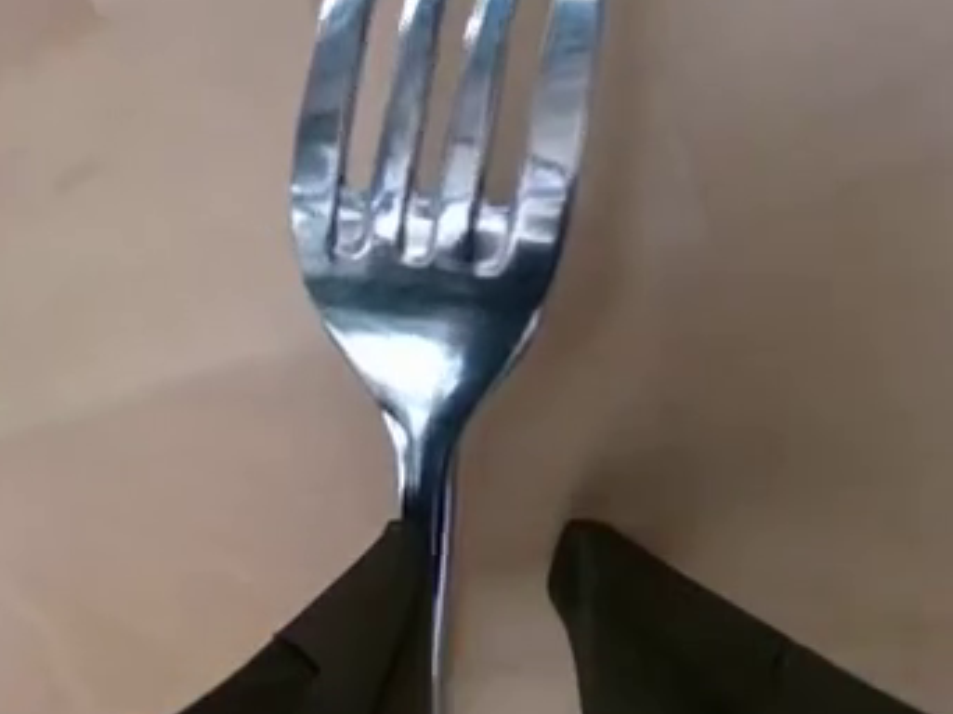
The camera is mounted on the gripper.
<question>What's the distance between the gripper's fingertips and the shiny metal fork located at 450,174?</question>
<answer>4.7 cm</answer>
